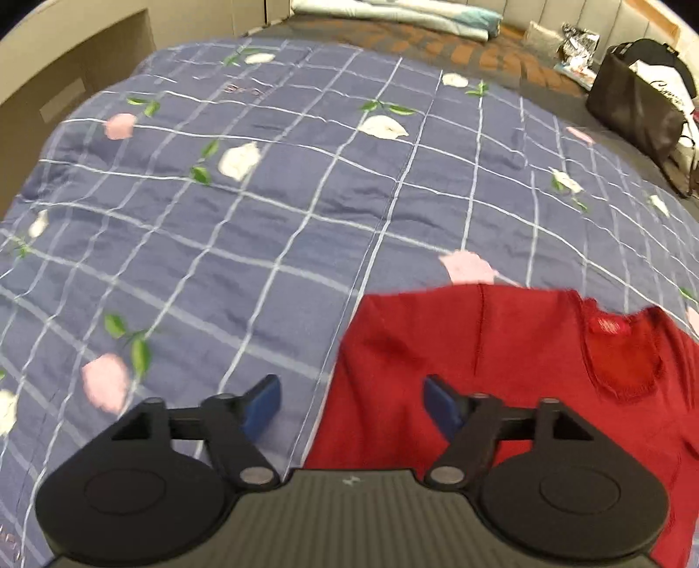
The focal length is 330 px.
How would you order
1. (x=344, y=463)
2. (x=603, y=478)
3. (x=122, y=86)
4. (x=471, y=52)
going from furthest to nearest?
1. (x=471, y=52)
2. (x=122, y=86)
3. (x=344, y=463)
4. (x=603, y=478)

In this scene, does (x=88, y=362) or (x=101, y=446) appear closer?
(x=101, y=446)

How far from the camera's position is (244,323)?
0.751ft

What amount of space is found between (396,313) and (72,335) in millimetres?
279

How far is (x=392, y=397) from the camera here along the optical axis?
191mm

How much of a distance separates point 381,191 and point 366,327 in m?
0.148

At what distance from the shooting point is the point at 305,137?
315 millimetres

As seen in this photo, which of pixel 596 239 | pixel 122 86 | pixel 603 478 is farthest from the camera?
pixel 122 86

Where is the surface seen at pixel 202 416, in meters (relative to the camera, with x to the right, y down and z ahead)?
(-0.044, 0.033, 0.084)

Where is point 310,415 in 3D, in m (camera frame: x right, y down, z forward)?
(-0.028, 0.073, 0.205)

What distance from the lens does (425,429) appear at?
0.183 meters

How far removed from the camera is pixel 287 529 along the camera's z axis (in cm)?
4.5

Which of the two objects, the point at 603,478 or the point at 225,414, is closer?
the point at 603,478

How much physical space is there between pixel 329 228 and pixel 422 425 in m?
0.174

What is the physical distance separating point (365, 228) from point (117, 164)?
31.9 cm

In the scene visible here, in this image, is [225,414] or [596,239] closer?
[225,414]

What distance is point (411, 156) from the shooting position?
1.031ft

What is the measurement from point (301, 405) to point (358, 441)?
0.049m

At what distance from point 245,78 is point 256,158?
0.649ft

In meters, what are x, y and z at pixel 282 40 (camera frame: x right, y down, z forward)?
(-0.127, -0.482, 0.439)

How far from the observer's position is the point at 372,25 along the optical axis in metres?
0.673

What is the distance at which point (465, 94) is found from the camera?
1.270 ft

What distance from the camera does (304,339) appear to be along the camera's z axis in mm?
228
